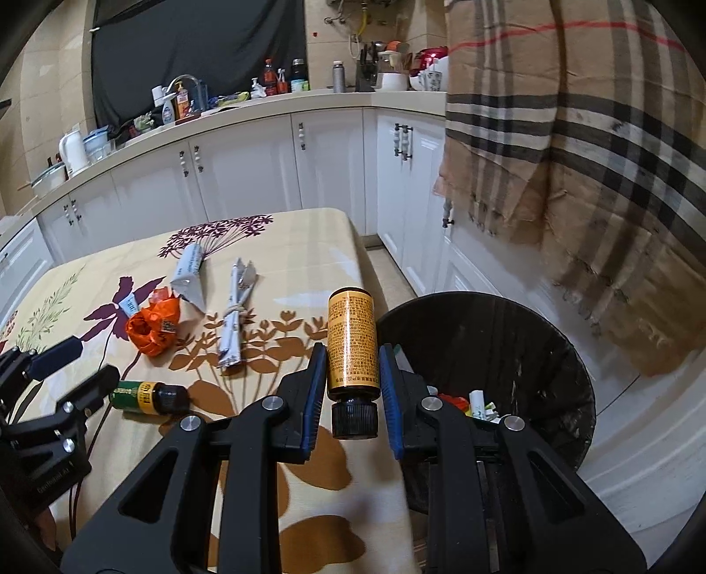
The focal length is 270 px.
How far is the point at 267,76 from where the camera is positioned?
119.0 cm

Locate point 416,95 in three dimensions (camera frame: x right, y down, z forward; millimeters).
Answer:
(167, -514, 595)

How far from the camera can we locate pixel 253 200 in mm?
1096

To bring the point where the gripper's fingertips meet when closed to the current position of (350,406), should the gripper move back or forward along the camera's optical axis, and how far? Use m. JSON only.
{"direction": "back", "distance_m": 0.026}

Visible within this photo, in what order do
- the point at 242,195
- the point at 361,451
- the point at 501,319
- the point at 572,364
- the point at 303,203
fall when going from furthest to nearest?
the point at 303,203
the point at 242,195
the point at 501,319
the point at 572,364
the point at 361,451

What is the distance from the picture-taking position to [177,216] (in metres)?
1.021

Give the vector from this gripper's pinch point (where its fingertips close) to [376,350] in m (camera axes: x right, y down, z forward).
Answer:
(0.009, -0.007, -0.009)

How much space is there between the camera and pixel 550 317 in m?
0.392

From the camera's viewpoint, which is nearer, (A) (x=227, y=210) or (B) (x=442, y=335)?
(B) (x=442, y=335)

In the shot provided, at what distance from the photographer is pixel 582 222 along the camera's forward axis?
0.234 metres

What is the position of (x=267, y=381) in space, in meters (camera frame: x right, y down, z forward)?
(-0.058, 0.064, 0.166)

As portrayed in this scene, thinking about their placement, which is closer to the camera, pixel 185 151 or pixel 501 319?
pixel 501 319

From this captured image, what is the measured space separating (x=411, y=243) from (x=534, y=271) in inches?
22.70

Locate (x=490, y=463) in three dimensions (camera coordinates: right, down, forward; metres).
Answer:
(0.041, 0.054, 0.061)

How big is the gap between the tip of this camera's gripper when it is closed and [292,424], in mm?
60

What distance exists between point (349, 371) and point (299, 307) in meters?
0.119

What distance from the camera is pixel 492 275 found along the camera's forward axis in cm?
54.7

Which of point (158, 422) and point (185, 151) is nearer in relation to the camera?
point (158, 422)

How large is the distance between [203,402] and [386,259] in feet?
3.875

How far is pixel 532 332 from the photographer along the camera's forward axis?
0.294m

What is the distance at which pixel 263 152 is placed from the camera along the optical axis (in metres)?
0.977

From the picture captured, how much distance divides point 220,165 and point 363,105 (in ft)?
2.093

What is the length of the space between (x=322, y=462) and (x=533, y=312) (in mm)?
303

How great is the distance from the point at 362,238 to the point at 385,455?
1275mm

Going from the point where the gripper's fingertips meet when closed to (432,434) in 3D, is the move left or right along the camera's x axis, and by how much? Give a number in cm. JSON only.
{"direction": "right", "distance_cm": 2.2}

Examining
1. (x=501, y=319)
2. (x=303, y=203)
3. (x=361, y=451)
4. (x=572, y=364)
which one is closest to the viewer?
(x=361, y=451)

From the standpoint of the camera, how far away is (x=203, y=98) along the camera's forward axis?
1086 millimetres
